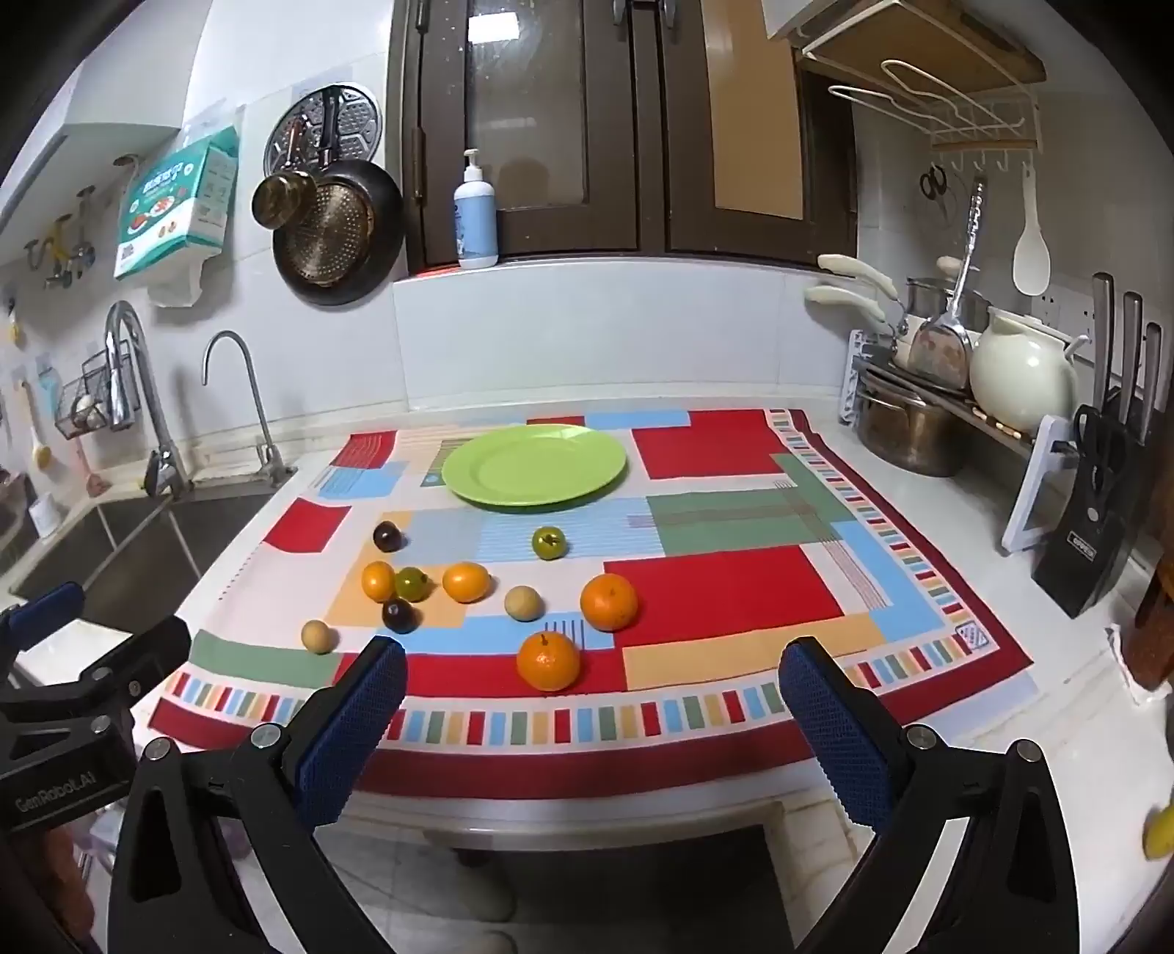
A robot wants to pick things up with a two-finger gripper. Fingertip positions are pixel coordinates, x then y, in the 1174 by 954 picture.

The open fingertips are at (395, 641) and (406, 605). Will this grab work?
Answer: Yes

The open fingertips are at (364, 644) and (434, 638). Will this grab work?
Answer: No

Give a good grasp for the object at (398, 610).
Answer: [[366, 623], [439, 620]]

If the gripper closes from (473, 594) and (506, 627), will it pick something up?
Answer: No

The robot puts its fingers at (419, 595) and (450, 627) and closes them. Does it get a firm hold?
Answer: No

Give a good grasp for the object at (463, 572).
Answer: [[431, 596], [506, 586]]

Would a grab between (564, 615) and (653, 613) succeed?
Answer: Yes

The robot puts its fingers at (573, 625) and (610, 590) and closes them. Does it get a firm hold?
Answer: Yes

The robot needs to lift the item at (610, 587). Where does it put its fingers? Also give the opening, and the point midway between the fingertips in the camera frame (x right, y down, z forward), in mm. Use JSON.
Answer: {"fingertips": [[567, 614], [649, 613]], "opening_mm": 60, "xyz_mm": [11, 79, 321]}

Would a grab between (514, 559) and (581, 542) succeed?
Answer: Yes

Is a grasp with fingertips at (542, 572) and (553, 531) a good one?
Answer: Yes

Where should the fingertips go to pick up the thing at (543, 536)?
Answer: [[519, 559], [577, 542]]

